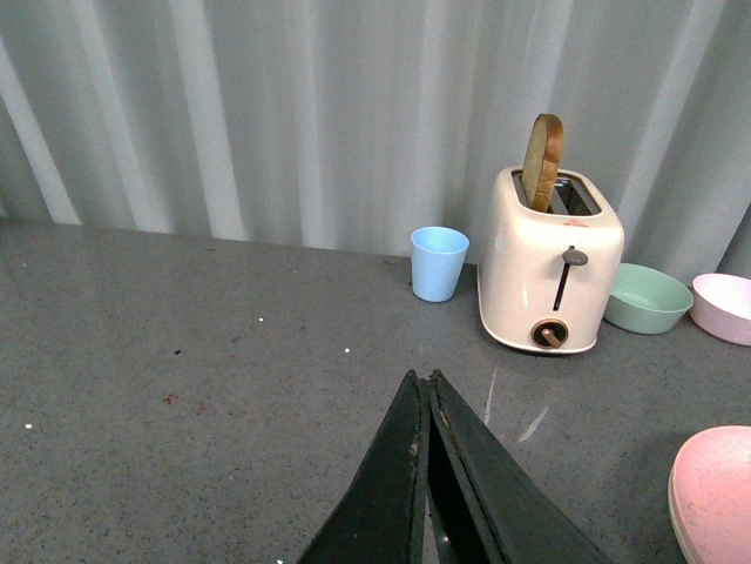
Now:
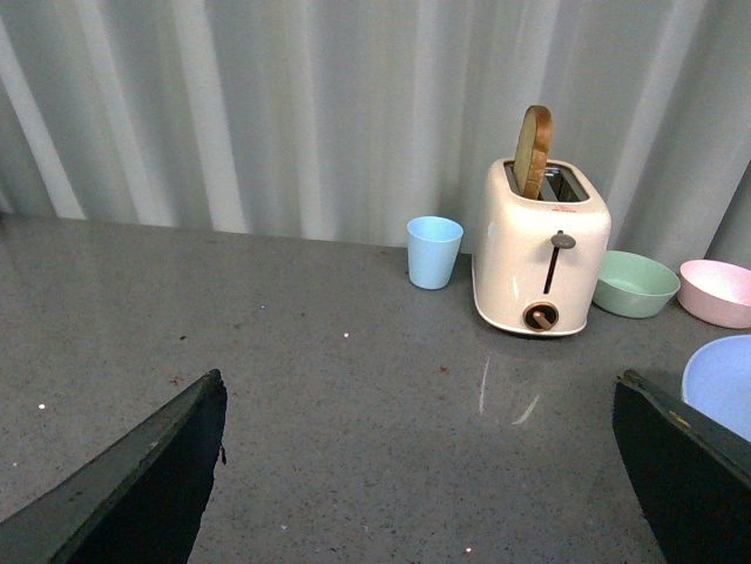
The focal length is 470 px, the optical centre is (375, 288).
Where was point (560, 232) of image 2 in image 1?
[571, 247]
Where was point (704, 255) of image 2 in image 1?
[717, 267]
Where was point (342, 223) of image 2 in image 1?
[343, 231]
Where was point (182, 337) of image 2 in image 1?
[177, 352]
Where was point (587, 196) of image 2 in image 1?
[599, 209]
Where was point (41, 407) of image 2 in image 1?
[28, 426]
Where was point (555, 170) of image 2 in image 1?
[565, 180]
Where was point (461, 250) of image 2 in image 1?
[467, 261]
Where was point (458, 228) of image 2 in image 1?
[463, 239]
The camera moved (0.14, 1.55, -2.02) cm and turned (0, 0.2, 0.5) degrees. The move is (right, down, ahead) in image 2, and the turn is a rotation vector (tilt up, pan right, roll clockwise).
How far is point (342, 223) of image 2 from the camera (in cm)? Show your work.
Same point in image 1: (343, 231)
Lens distortion: small
With the camera's turn undone = (343, 231) rotated by (0, -0.2, -0.5) degrees = (341, 231)
Disparity in y = 231 − 223 = 8 px, too small to triangulate
Estimated depth ≈ 76.7 cm
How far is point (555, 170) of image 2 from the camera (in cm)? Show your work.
Same point in image 1: (565, 180)
Lens distortion: small
With the camera's turn undone = (565, 180) rotated by (0, -0.2, -0.5) degrees = (562, 179)
Disparity in y = 179 − 170 = 9 px, too small to triangulate
Estimated depth ≈ 62.5 cm
